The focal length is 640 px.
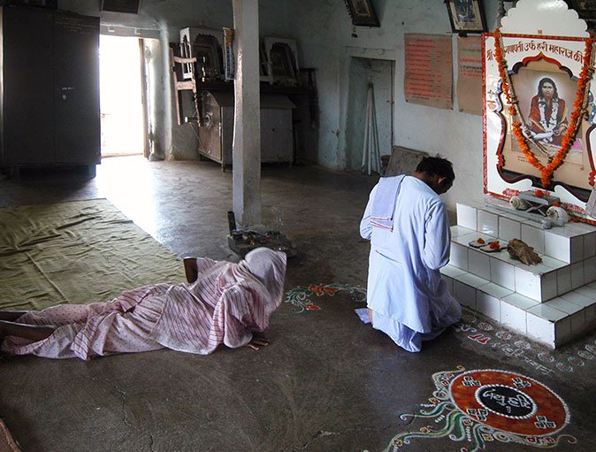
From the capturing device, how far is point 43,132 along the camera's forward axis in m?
10.4

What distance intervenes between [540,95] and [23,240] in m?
5.56

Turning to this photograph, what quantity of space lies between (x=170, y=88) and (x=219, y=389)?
9.37 metres

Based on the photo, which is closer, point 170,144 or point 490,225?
point 490,225

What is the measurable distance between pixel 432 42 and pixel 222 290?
5.70 m

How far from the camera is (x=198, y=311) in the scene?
4.52m

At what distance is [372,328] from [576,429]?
1.71 metres

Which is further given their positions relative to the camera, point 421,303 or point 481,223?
point 481,223

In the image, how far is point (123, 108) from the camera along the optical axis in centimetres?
1491

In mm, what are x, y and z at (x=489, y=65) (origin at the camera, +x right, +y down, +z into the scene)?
(1813, -1516, 6090)

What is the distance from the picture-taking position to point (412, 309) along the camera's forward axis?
4535 mm

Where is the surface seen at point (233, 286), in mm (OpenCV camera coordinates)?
(-455, 421, 4504)

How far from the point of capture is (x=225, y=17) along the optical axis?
12547mm

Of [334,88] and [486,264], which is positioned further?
[334,88]

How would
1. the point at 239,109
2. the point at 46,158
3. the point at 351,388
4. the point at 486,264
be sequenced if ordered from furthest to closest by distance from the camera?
the point at 46,158 → the point at 239,109 → the point at 486,264 → the point at 351,388

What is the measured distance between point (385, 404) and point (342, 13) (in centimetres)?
858

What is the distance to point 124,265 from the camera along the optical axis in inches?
251

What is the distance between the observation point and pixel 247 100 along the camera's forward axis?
6.89 metres

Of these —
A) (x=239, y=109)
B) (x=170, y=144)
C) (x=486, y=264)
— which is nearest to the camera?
(x=486, y=264)

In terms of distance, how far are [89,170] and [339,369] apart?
7897 mm

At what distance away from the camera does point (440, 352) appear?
458 cm

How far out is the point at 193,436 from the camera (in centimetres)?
356

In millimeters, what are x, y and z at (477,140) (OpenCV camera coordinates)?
(2309, -1101, 8250)
